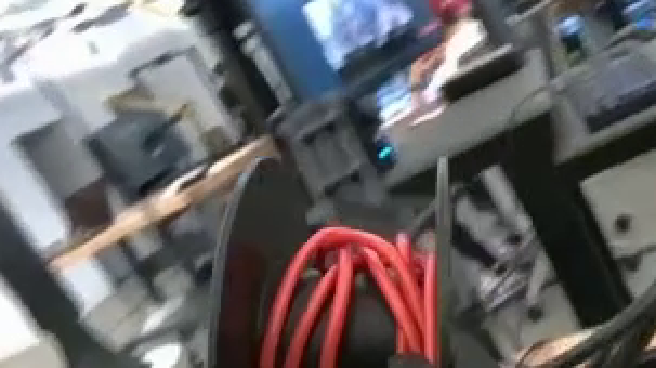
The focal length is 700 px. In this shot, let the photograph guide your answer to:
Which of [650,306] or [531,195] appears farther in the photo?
[531,195]

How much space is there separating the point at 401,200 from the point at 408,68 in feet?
1.259

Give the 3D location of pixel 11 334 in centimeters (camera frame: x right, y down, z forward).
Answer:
(-219.4, 105.5, 495.6)

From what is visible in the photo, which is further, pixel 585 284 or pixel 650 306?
pixel 585 284

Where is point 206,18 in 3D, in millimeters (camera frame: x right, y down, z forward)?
(-190, -260, 1167)

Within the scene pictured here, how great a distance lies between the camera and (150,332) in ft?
11.631

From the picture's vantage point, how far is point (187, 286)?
3.961 meters

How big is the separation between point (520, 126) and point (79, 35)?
4.564 m

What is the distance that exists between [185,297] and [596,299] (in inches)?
120.63

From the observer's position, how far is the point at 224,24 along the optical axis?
46.16 inches

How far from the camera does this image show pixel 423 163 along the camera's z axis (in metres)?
1.089

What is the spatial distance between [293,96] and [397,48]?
1.285 feet

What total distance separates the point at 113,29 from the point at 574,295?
4.640 m

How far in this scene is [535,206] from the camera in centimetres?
107.9

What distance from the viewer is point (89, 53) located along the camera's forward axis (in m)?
5.097

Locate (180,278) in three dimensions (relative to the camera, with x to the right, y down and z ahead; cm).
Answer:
(-81.7, 53.3, 396.0)

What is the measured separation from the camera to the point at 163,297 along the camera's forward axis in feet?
13.268

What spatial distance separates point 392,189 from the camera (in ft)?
3.568

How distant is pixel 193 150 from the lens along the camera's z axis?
434.9 cm

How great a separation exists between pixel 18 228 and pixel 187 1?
1.130m
